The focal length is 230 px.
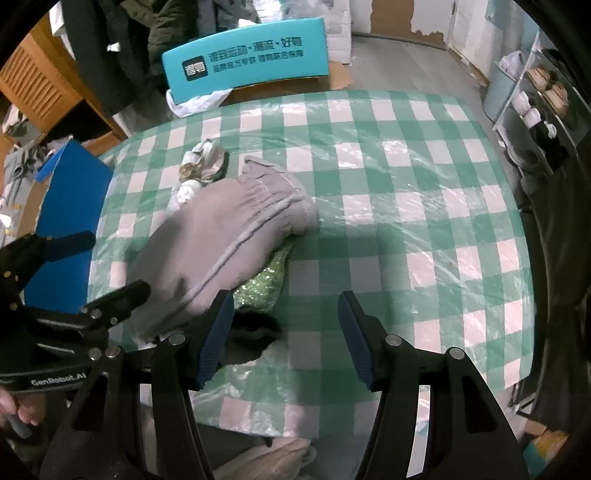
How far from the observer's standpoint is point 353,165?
0.805 ft

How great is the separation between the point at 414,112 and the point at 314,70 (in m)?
0.25

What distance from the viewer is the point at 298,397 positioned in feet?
0.54

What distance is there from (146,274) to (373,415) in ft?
0.78

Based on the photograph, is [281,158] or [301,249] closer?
[301,249]

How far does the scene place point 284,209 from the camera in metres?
0.18

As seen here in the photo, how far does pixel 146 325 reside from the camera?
0.16 metres

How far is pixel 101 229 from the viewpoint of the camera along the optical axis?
26.0 centimetres

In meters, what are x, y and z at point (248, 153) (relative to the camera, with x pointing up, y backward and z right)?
(0.108, -0.272, -0.048)

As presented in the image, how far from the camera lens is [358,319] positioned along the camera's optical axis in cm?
8.9

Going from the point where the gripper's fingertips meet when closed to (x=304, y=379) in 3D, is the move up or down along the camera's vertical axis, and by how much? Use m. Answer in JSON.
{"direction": "down", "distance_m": 0.087}

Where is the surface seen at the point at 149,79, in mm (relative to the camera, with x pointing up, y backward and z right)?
(417, -405, -356)

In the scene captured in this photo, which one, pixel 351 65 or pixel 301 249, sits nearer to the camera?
pixel 301 249

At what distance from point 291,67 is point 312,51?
5.5 cm

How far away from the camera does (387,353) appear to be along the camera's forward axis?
68 millimetres

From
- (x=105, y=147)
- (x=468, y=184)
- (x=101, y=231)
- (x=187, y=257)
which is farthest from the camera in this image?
(x=105, y=147)

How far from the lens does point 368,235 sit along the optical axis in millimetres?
221

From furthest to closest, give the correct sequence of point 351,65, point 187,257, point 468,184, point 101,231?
1. point 351,65
2. point 101,231
3. point 468,184
4. point 187,257

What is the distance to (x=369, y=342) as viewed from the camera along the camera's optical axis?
7.5cm

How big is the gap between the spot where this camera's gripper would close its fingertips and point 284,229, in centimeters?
7.5

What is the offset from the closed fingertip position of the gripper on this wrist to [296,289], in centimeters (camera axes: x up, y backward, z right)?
(-1.2, -8.6, 0.8)

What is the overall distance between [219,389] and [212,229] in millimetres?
150

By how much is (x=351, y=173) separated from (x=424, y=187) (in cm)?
8.9

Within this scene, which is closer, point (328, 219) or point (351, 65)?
point (328, 219)

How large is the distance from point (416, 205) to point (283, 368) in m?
0.21

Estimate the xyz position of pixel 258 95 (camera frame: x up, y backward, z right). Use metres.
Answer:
(0.321, -0.436, -0.061)

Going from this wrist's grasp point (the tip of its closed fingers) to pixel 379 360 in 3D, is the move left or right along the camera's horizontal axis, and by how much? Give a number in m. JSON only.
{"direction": "right", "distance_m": 0.032}
